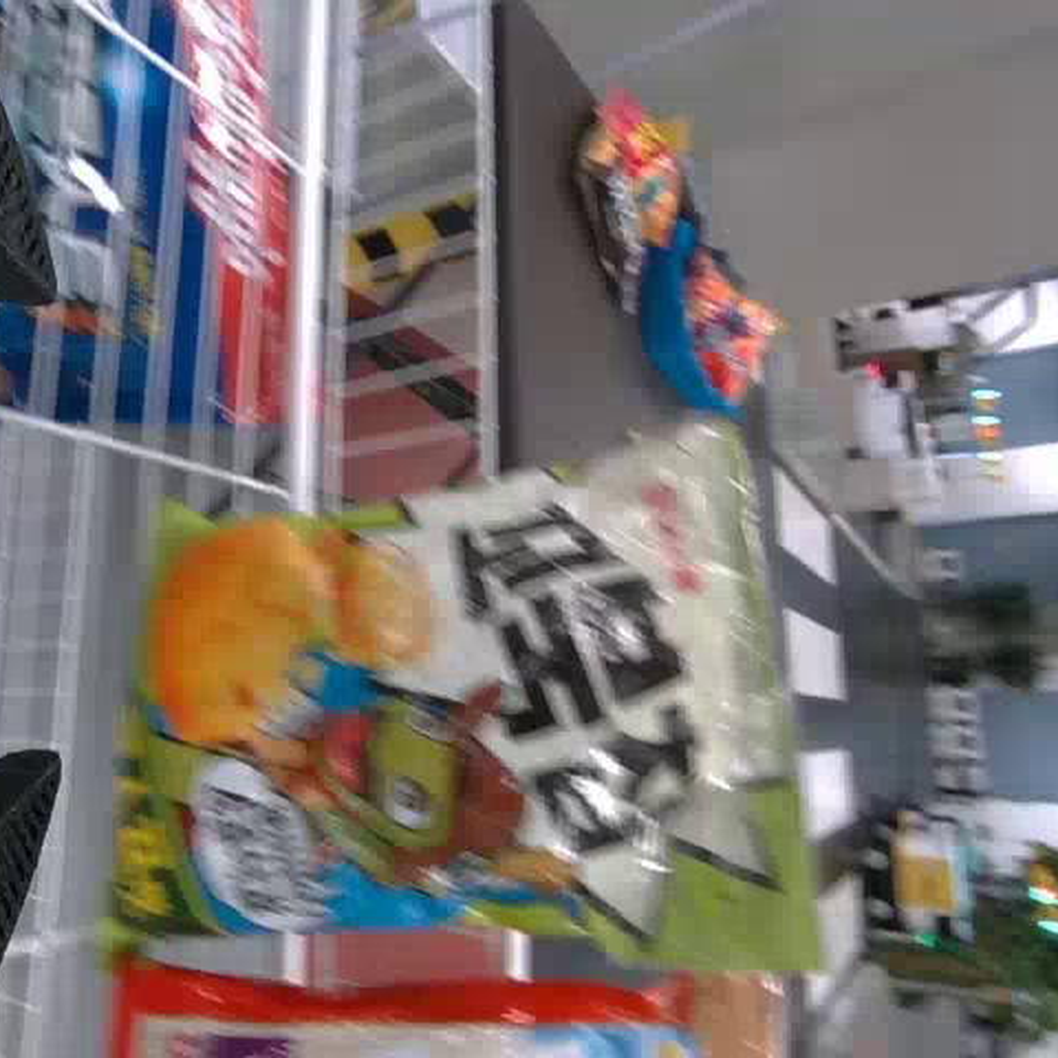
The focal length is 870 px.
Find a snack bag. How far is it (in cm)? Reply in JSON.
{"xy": [490, 704], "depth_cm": 25.1}
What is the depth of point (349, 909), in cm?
25.7
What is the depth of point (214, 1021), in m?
0.262
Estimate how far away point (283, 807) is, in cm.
26.0
